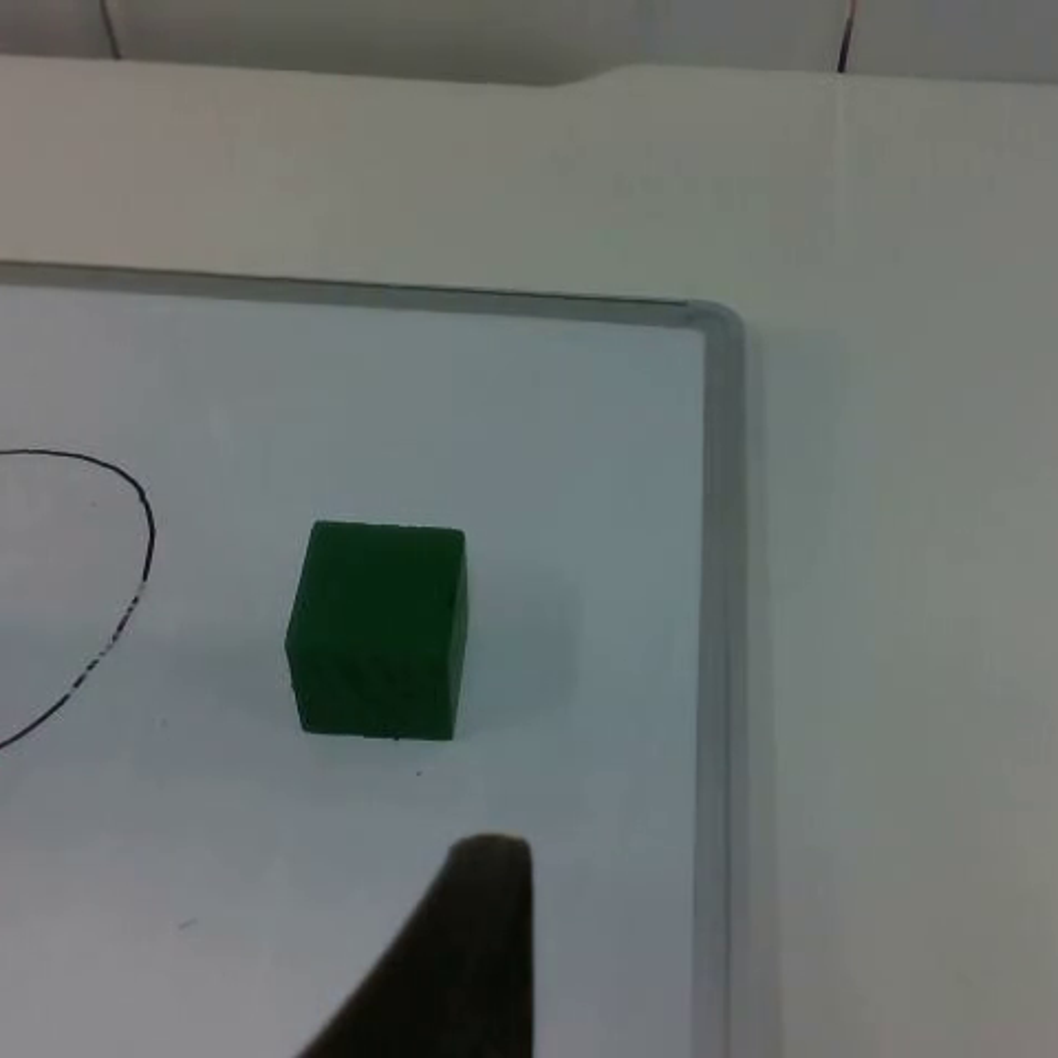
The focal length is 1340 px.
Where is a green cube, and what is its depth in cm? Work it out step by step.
Location: (378, 629)
Opposite edges: (370, 738), (383, 524)
Span in pixels = sqrt((383 - 370)^2 + (738 - 524)^2) = 214 px
Physical span ≈ 6.9 cm
Depth = focal length * physical span / span in pixels = 1340 * 6.9 / 214 = 43.2 cm
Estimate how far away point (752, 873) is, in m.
0.407
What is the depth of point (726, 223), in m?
0.626
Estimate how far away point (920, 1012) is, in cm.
38.1
